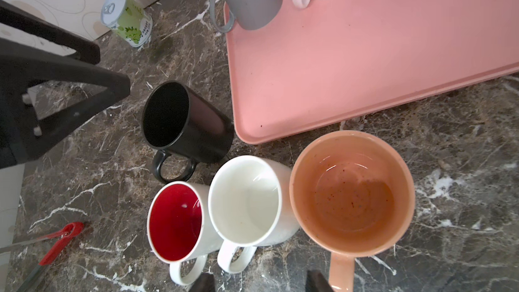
- If the camera were level and pointing due south, would the handle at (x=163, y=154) be toward the east or west?
= east
- Seen from the wrist camera, if a straight sideways move brings the gripper against the orange mug at (x=351, y=180), which side of the orange mug at (x=351, y=180), right or left, gets touched?
= left
- Sweeping a sheet leftward across the whole view, which ends up covered first: the handle or the orange mug at (x=351, y=180)?
= the orange mug
